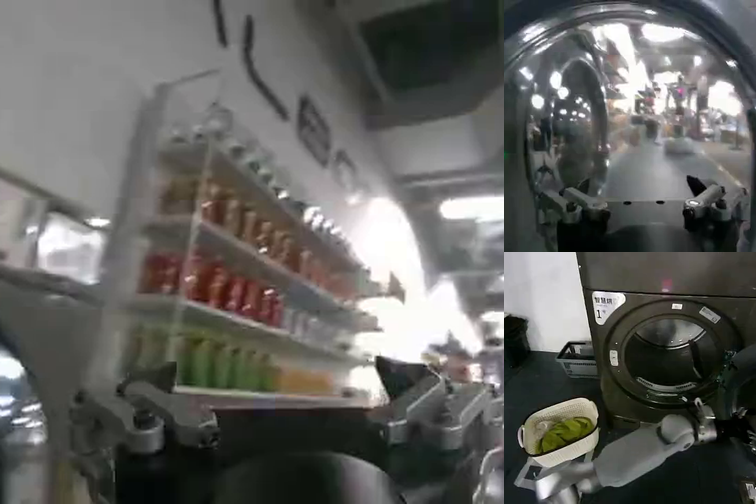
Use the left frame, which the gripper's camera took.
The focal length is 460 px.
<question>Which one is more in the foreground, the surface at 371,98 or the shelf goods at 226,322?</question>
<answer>shelf goods at 226,322</answer>
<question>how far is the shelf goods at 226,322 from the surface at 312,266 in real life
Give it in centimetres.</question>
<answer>106</answer>
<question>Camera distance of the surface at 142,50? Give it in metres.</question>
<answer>2.00</answer>
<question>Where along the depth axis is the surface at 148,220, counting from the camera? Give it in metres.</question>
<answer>1.84</answer>
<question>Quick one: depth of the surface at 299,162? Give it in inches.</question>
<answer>132</answer>
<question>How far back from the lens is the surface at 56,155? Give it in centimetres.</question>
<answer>162</answer>
